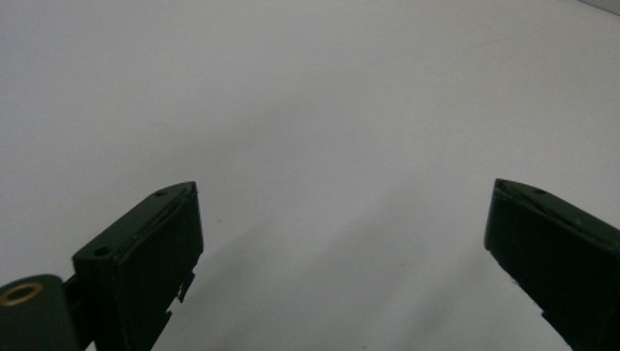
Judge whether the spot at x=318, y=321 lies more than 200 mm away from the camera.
no
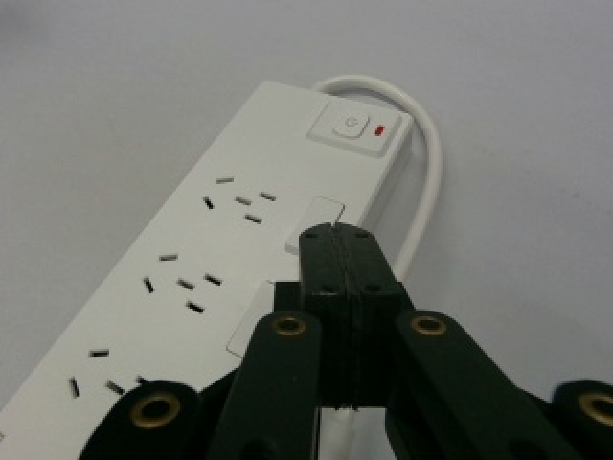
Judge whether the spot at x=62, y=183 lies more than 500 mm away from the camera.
no
